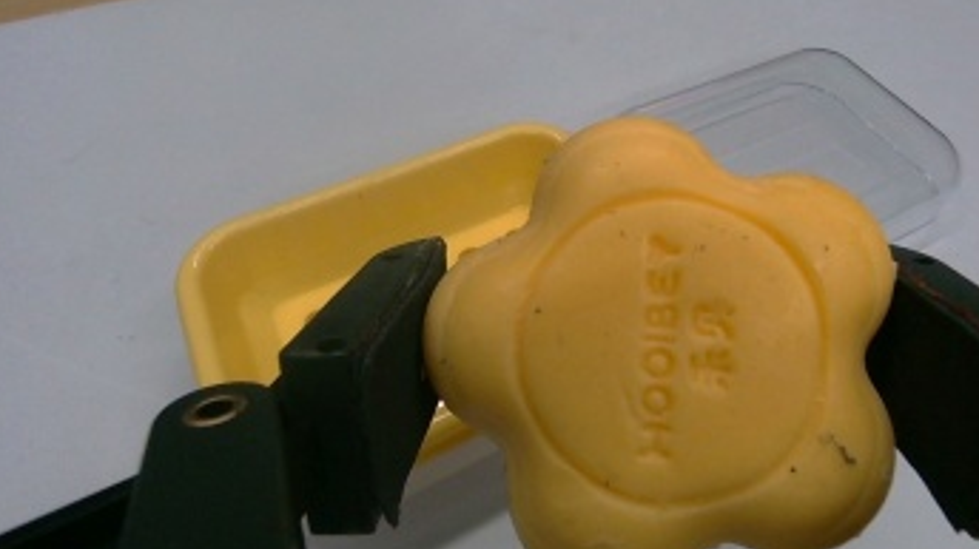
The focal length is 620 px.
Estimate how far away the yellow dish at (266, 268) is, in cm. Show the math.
Actual size ≈ 11.9 cm
Edges: (189, 338), (529, 125)
Size in the image = √((529 − 189)² + (338 − 125)²) = 401 px
Distance from the camera = focal length × actual size / size in the image = 620 × 11.9 / 401 = 18.4 cm
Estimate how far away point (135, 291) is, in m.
0.206
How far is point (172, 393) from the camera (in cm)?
18.6
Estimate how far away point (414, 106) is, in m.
0.269
